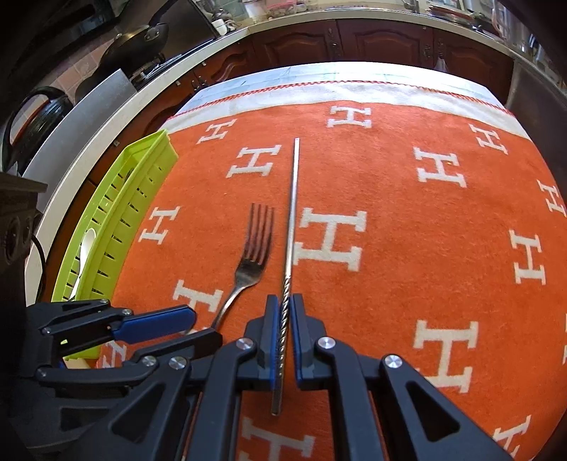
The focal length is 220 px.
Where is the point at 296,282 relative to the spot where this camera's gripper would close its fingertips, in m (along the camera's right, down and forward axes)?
(0.006, -0.013, 0.007)

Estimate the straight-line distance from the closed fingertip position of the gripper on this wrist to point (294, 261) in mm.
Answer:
29

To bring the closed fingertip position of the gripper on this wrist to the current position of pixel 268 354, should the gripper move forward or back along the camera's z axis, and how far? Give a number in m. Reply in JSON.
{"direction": "back", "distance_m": 0.055}

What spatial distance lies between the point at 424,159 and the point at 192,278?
0.721 feet

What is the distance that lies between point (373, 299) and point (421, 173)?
4.41 inches

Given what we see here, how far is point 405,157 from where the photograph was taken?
0.156 metres

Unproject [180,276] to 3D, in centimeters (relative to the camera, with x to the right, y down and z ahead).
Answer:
(-8.6, 2.6, 16.4)

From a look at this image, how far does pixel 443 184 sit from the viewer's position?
0.136 m

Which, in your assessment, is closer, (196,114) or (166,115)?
(196,114)

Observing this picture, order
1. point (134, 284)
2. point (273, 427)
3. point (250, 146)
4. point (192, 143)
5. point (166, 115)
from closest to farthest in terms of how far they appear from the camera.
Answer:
point (273, 427), point (134, 284), point (250, 146), point (192, 143), point (166, 115)

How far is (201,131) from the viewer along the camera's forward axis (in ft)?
0.892

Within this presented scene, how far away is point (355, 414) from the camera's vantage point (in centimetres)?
4.5

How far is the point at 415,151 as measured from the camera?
15.6 centimetres

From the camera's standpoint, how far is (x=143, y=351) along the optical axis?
0.082 metres

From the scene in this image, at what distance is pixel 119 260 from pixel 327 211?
22.1 centimetres

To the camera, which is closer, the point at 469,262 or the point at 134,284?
the point at 469,262

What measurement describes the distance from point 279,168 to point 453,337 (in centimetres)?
18.8

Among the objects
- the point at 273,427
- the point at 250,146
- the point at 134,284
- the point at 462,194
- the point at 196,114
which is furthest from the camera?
the point at 196,114

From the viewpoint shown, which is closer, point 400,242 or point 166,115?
point 400,242

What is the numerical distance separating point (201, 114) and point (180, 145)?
0.088 meters

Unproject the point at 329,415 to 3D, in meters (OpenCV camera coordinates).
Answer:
(0.026, 0.097, 0.093)

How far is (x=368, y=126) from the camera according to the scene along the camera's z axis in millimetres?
184

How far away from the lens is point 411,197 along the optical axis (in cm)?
13.9

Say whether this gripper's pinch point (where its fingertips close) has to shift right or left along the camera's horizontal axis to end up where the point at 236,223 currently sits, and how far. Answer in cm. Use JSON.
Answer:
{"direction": "left", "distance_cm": 4.0}

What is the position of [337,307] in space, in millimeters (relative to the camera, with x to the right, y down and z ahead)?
(31, 37, 122)

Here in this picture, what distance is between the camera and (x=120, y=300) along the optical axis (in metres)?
0.174

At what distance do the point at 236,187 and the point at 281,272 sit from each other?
0.095 meters
